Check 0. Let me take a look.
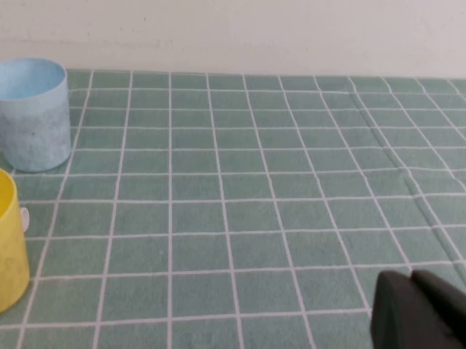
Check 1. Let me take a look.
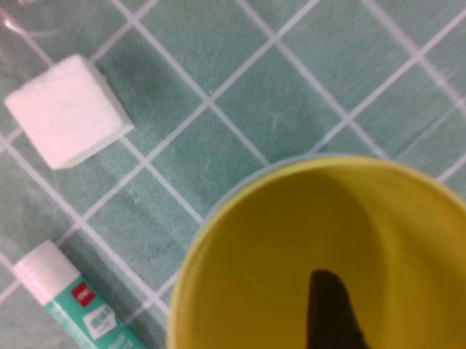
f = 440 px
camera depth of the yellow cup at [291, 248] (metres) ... 0.208
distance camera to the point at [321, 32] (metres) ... 0.208
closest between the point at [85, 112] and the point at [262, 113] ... point at [85, 112]
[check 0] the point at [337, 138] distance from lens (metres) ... 0.520
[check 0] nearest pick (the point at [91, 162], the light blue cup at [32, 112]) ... light blue cup at [32, 112]
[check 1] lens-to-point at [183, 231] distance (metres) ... 0.213
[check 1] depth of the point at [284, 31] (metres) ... 0.207
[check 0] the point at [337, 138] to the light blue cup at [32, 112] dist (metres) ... 0.327
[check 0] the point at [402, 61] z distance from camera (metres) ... 0.649
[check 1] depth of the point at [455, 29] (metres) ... 0.209
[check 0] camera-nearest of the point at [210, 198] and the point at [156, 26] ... point at [210, 198]
